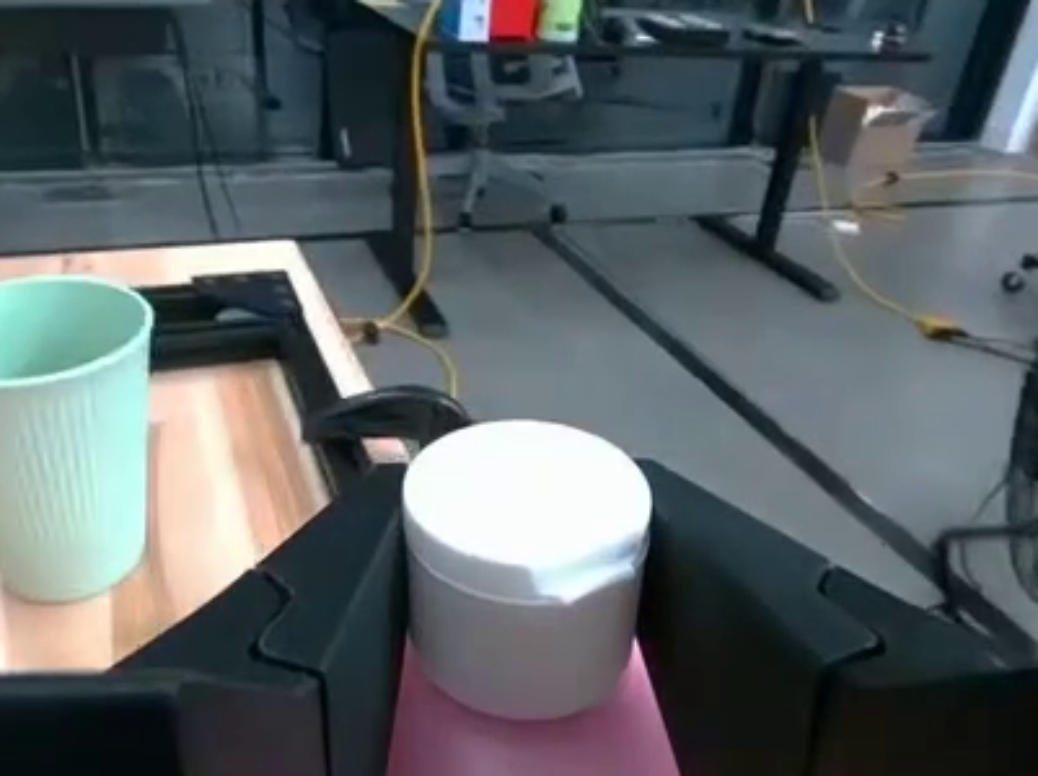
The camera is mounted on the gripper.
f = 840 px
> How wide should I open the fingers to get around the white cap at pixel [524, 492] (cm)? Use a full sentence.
Width-wise, the white cap at pixel [524, 492] comes in at 2.6 centimetres.
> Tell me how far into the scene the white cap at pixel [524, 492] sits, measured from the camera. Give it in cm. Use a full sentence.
The distance from the camera to the white cap at pixel [524, 492] is 9.2 centimetres.
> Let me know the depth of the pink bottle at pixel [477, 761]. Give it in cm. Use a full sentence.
Relative to the camera, the pink bottle at pixel [477, 761] sits at a depth of 8.8 centimetres.
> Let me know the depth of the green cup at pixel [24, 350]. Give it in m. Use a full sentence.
From where the picture was taken, the green cup at pixel [24, 350] is about 0.321 metres away.
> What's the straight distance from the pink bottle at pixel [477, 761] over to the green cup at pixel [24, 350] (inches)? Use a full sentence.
The real-world distance between the pink bottle at pixel [477, 761] and the green cup at pixel [24, 350] is approximately 11.4 inches.
